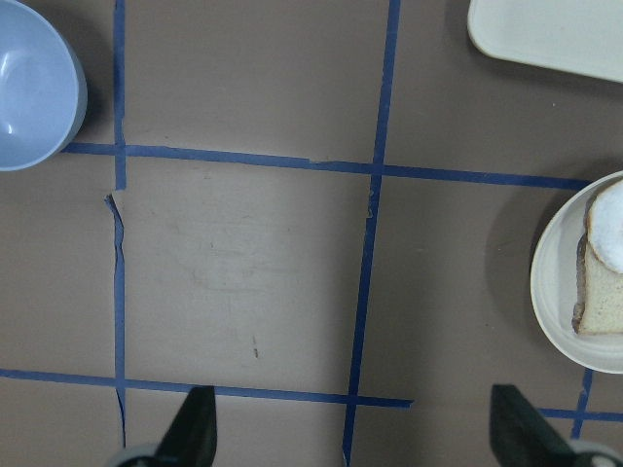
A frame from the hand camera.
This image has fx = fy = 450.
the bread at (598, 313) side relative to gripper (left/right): right
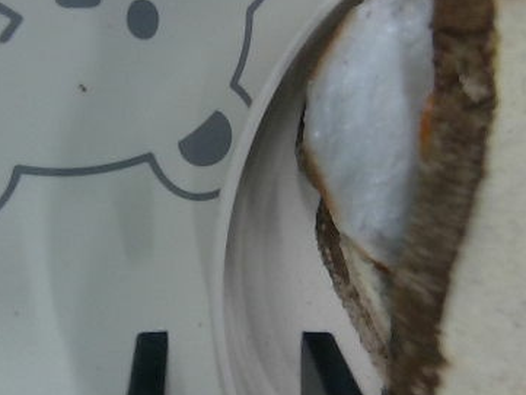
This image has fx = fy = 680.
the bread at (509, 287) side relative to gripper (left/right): right
